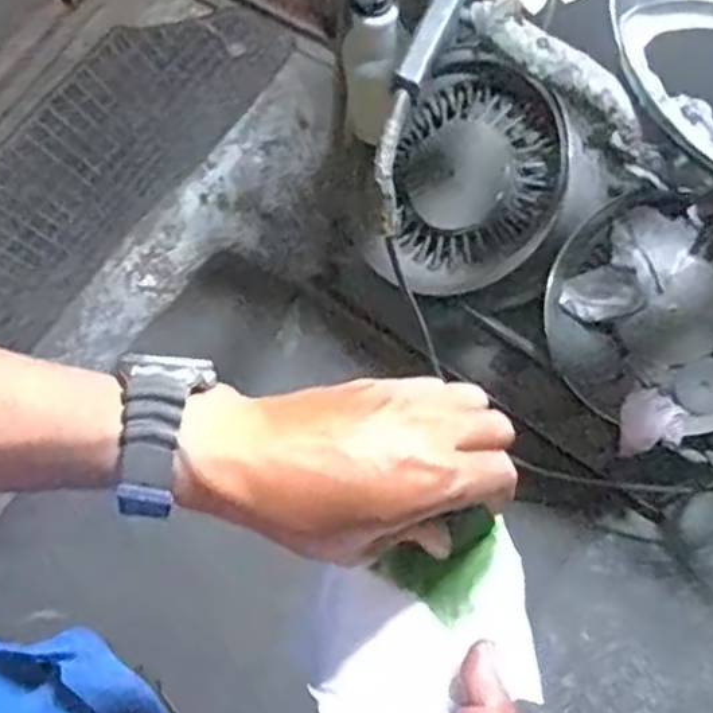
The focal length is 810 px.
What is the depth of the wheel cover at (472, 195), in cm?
126.8
